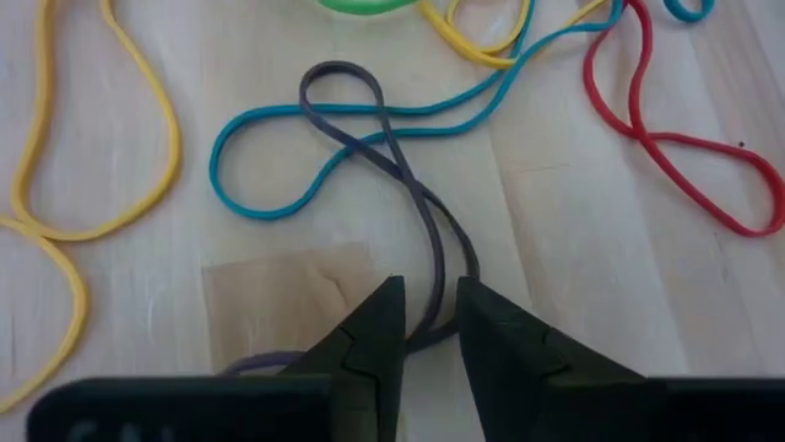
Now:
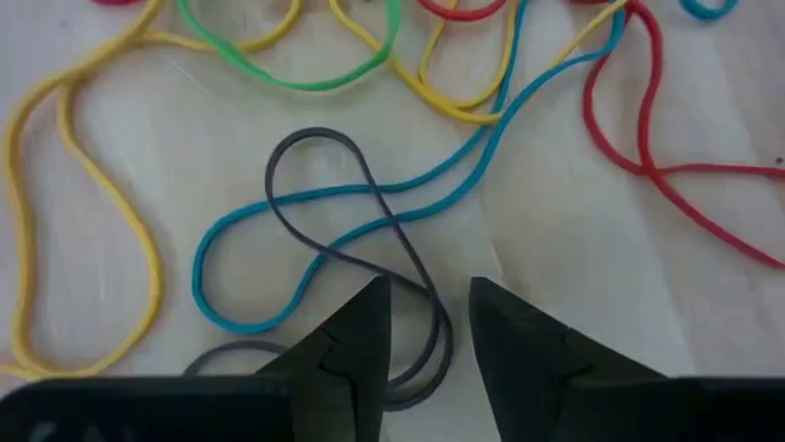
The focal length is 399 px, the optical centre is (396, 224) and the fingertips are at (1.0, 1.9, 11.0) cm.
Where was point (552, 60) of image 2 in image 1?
[561, 24]
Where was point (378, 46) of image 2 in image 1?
out of view
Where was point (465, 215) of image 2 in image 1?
[476, 146]
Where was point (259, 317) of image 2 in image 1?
[271, 204]
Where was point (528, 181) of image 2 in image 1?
[533, 125]
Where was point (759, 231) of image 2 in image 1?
[728, 200]
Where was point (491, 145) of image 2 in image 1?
[503, 88]
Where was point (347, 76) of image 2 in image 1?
[383, 4]
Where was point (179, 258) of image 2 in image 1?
[200, 137]
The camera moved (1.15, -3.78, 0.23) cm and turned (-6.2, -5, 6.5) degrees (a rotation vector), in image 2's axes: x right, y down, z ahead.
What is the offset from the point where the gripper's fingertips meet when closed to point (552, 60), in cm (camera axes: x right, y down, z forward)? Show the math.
In image 1: (561, 24)
Lens distortion: small
Corrected for the turn = (561, 24) rotated by (6.2, 5, -6.5) degrees = (587, -65)
Parallax in y = -65 − 60 = -125 px
Pixels from centre = -65 − 224 = -289 px
Depth = (focal length × move down − pixels from centre × move ahead) ÷ parallax = (399 × (-3.78) − (-289) × 0.23) ÷ (-125) = (-1508.22 − (-66.47)) ÷ (-125) = -1441.75 ÷ (-125) = 11.5 cm
Right of the camera = (x − centre x) × depth ÷ focal length = (552 − 396) × 11.5 ÷ 399 = 4.5 cm
Down from the camera = (y − centre y) × depth ÷ focal length = (60 − 224) × 11.5 ÷ 399 = -4.7 cm
From the fingertips = (right, down, depth) − fingertips = (4.5, -4.7, 11.5) − (1.0, 1.9, 11.0) = (3.5, -6.6, 0.5) cm
Is that point where the fingertips would close? no
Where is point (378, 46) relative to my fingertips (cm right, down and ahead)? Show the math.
In image 1: out of view, so can't triangulate
Depth ≈ 11.4 cm
Right of the camera = (x − centre x) × depth ÷ focal length = (378 − 396) × 11.4 ÷ 399 = -0.5 cm
Down from the camera = (y − centre y) × depth ÷ focal length = (46 − 224) × 11.4 ÷ 399 = -5.1 cm
From the fingertips = (right, down, depth) − fingertips = (-0.5, -5.1, 11.4) − (1.0, 1.9, 11.0) = (-1.5, -7.0, 0.4) cm
Is that point where the fingertips would close? no
